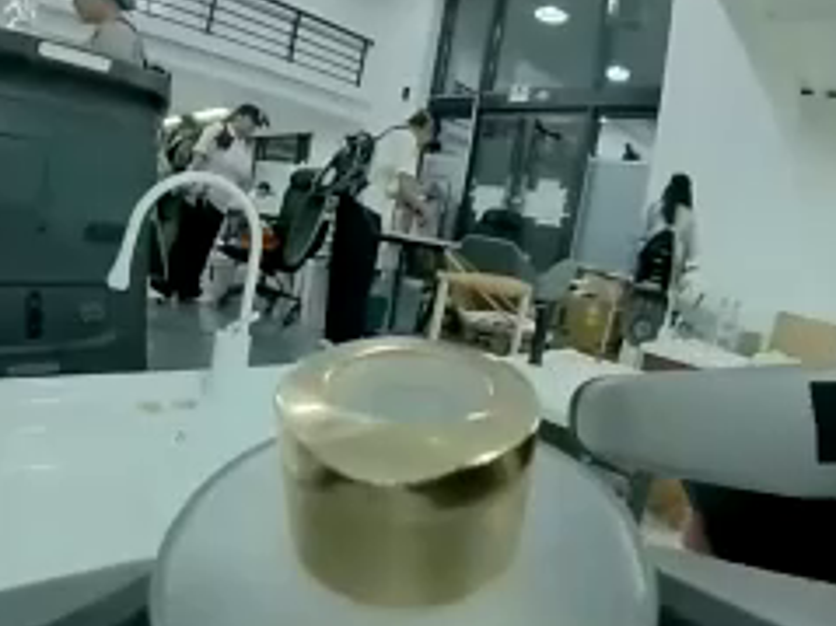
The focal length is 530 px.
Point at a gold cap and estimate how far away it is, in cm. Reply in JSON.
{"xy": [404, 438], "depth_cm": 7.0}
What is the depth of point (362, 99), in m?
7.582
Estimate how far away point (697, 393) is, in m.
0.120
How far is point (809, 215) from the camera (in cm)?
391.5
